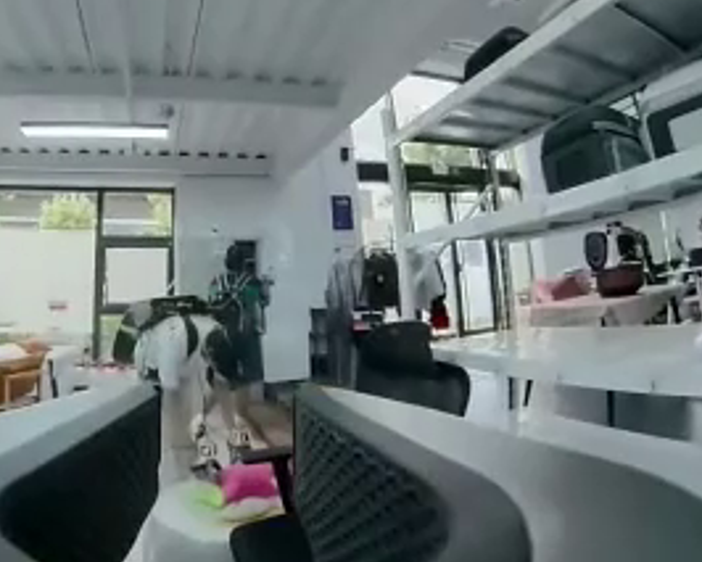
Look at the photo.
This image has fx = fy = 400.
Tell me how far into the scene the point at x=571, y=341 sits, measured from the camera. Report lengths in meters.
1.391

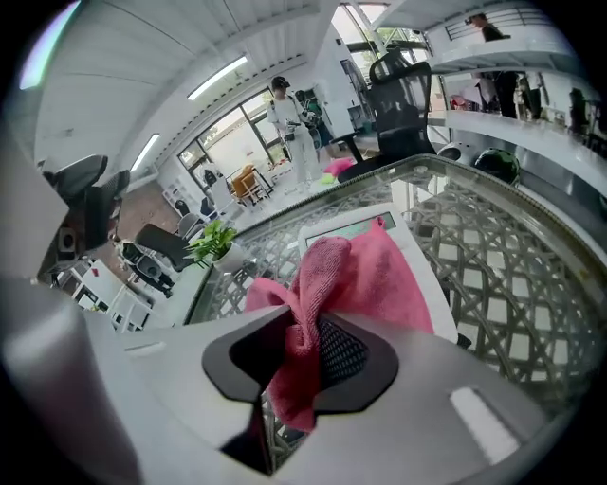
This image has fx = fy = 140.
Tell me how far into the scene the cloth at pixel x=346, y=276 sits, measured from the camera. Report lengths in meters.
0.103

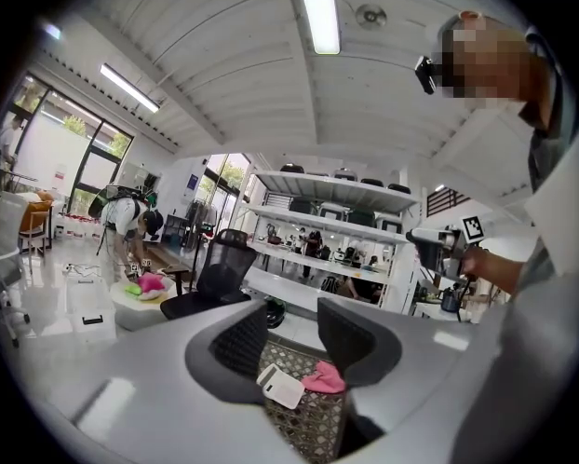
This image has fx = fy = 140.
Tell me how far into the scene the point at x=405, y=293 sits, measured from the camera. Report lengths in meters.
1.333

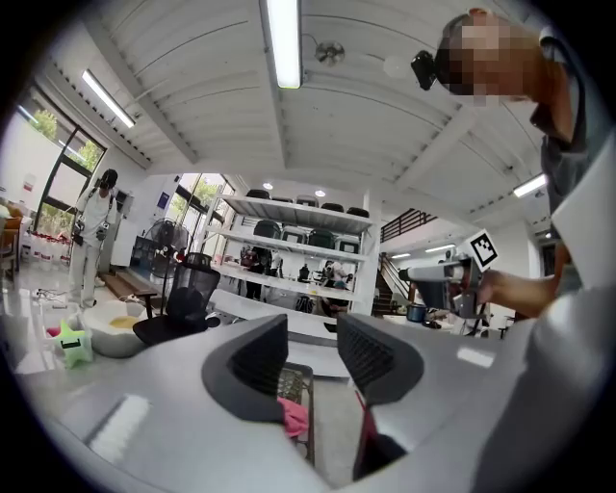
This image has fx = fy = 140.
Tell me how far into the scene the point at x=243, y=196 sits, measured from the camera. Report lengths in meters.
1.558

